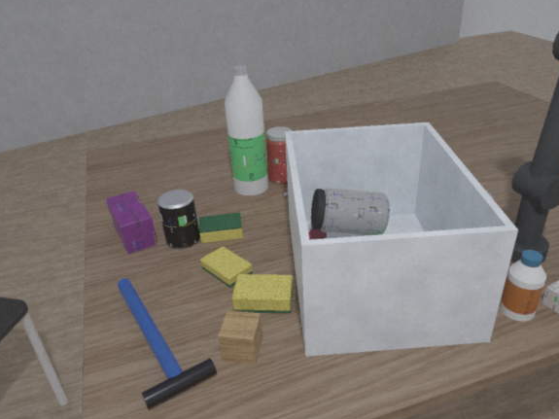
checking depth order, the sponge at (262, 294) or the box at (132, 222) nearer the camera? the sponge
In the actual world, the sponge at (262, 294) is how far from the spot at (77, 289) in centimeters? approximately 166.7 centimeters
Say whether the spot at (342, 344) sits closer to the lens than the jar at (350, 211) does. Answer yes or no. yes
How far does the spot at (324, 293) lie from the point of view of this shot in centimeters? approximately 70.5 centimeters
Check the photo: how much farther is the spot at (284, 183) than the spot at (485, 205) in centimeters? approximately 53.0 centimeters
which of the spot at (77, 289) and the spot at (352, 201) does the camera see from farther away the spot at (77, 289)
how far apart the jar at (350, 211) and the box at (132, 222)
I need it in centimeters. approximately 45.3 centimeters
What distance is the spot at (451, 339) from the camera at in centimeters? approximately 77.0 centimeters
